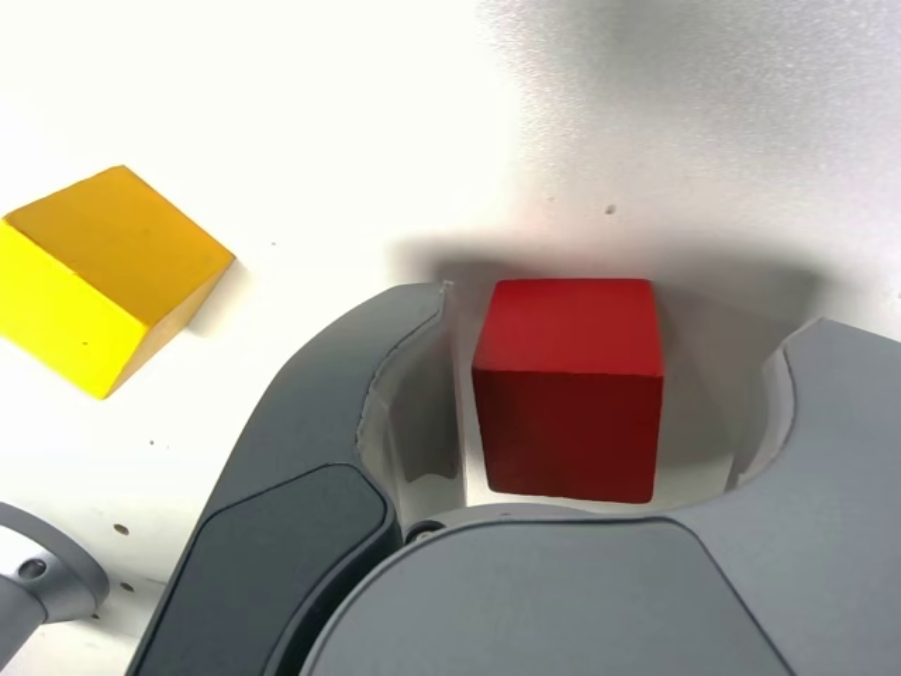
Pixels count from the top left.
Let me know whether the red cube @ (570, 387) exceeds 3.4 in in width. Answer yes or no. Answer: No
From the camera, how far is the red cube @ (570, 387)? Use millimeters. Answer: Maybe 116 mm.
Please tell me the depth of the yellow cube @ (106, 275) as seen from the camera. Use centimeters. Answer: 13.4 cm.
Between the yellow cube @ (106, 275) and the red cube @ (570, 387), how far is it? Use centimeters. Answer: About 11.4 cm apart.
